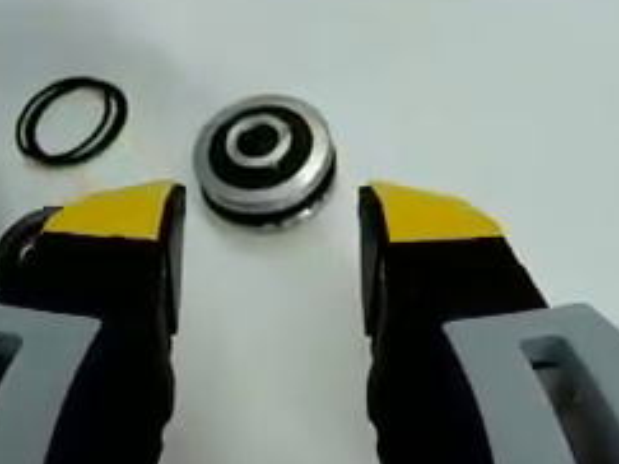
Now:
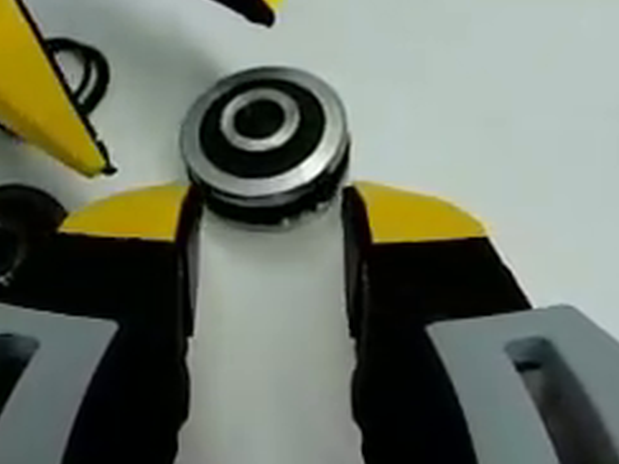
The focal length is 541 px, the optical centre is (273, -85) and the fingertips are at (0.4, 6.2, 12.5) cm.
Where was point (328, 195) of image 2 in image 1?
[315, 203]
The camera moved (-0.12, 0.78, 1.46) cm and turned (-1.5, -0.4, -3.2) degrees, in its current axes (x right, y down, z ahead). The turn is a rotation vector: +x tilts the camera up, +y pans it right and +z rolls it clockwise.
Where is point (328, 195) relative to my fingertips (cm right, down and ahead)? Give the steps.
Match in image 1: (315, 203)
Lens distortion: too large to triangulate
Depth by eye ≈ 11.9 cm
Right of the camera ≈ 1.3 cm
Down from the camera ≈ 6.8 cm
Offset = (right, down, depth) - fingertips = (1.3, 6.8, 11.9) - (0.4, 6.2, 12.5) = (0.9, 0.6, -0.6) cm
Between the fingers? yes
